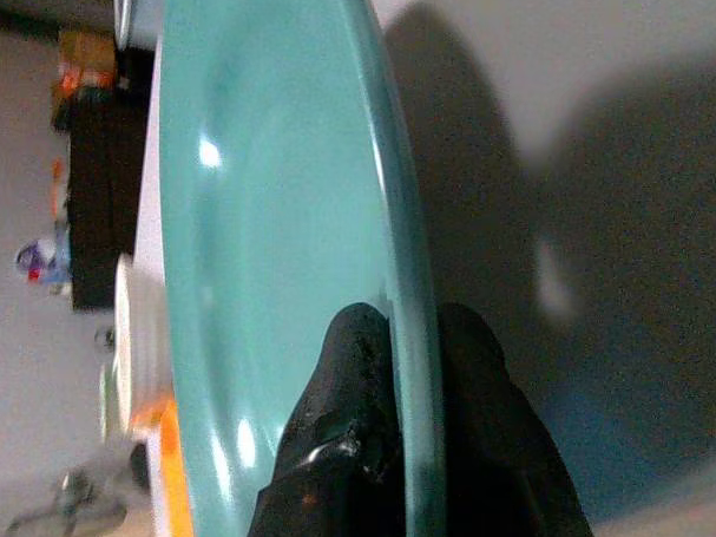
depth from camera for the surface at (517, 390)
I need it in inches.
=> 2.8
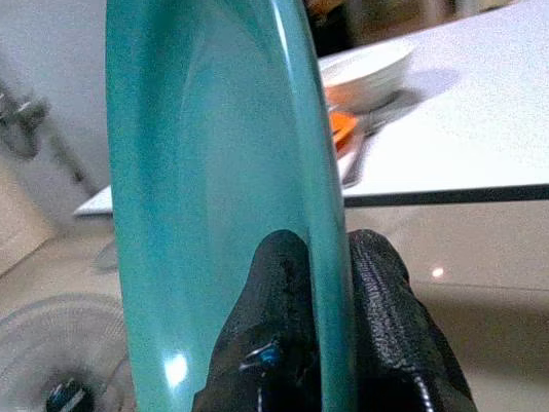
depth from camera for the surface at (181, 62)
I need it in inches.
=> 6.1
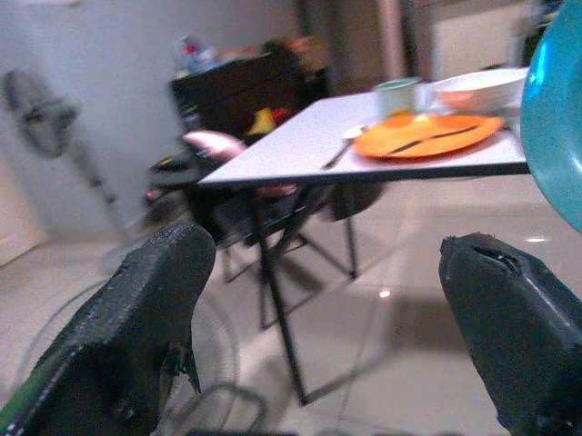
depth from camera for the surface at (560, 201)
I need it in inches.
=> 9.6
